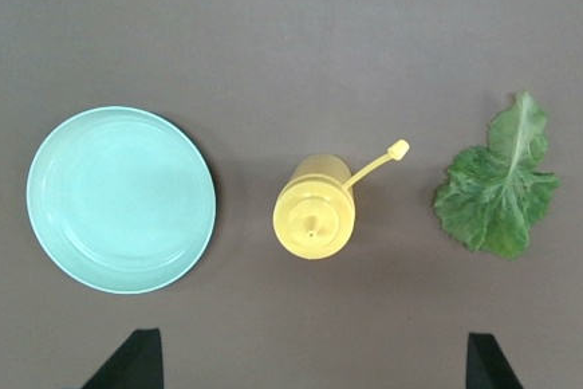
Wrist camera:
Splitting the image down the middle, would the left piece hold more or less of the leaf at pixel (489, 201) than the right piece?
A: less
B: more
A: less
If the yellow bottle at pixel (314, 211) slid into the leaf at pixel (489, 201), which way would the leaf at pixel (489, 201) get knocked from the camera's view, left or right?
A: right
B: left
A: right
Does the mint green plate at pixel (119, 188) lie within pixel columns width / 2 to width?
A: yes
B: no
B: no
